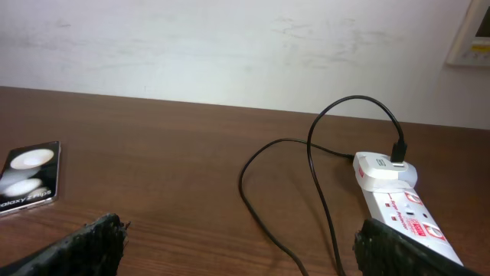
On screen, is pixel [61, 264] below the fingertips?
yes
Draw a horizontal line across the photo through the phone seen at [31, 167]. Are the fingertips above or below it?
below
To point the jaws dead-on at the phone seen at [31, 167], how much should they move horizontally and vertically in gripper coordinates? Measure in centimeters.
left 33.0 cm, then down 13.0 cm
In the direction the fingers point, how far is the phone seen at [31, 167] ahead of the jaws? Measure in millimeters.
254 mm
